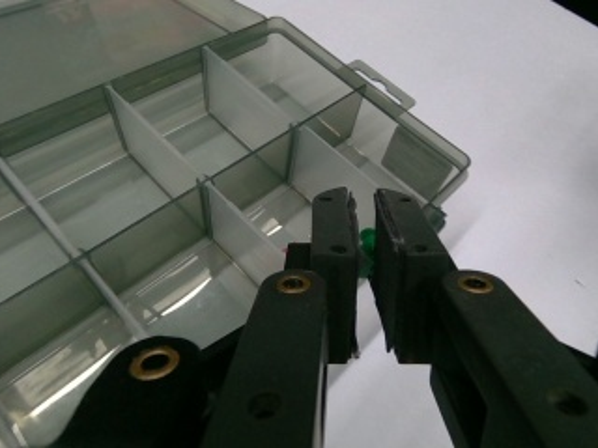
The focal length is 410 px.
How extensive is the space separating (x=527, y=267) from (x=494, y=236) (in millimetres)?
23

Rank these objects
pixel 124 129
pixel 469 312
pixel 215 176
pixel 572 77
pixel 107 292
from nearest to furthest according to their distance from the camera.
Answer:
pixel 469 312 < pixel 107 292 < pixel 215 176 < pixel 124 129 < pixel 572 77

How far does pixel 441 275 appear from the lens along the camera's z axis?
0.075 metres

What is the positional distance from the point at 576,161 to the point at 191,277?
0.811ft

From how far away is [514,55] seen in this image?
1.010 ft

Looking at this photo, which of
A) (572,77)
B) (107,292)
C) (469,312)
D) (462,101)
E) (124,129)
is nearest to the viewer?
(469,312)

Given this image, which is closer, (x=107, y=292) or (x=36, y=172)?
(x=107, y=292)

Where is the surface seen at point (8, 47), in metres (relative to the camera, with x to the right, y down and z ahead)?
(-0.154, -0.094, 0.231)

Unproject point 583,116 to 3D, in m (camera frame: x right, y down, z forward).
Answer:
(0.209, -0.079, 0.277)

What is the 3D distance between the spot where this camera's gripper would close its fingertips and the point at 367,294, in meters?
0.086

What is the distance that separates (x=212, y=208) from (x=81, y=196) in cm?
6.9

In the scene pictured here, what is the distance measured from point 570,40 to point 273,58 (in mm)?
281

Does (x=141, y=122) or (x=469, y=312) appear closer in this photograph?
(x=469, y=312)

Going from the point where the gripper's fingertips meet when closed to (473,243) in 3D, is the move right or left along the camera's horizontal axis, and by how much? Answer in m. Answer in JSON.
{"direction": "right", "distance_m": 0.077}

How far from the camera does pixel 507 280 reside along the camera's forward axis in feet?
0.639

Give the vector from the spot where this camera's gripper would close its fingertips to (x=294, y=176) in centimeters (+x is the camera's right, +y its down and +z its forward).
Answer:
(-1.7, -1.9, 9.3)

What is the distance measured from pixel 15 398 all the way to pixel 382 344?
0.134 metres

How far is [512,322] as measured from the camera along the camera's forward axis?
6.0 centimetres

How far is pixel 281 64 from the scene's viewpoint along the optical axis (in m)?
0.234

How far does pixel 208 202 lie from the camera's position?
161 mm

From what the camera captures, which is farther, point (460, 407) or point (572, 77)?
point (572, 77)

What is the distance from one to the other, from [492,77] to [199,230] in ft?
0.792

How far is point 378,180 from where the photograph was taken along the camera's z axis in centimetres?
21.9

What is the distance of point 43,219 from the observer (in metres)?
0.141

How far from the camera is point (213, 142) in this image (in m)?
0.218

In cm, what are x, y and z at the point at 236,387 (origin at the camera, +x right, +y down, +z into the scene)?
(-0.8, 2.1, 5.2)

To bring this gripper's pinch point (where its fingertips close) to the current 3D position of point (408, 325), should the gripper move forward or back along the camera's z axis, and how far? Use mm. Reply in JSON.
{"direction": "back", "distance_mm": 30}
